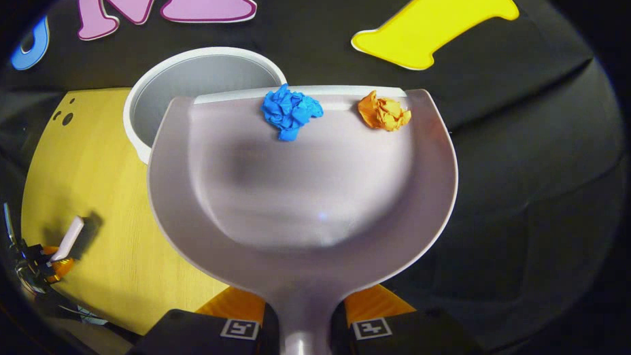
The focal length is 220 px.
Could you tell me how far apart the point at 158,282 and the dustpan at 300,207 really are? Report lengths in inches. Answer in JSON. Answer: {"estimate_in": 15.3}
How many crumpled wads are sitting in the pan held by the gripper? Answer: Two wads
In this picture, how far from the camera is the point at 158,282? Report lengths in inches. Answer in JSON. Answer: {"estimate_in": 11.6}
Depth to the dustpan at 300,207, please. Report lengths in inches. Answer in JSON. Answer: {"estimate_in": 5.9}
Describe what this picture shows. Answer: A gripper holds a pale dustpan with a blue and an orange crumpled wad in it, above a dark cloth with a yellow board, a round white-rimmed container and colourful cut-out shapes.
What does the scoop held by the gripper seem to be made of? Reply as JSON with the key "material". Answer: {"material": "plastic"}
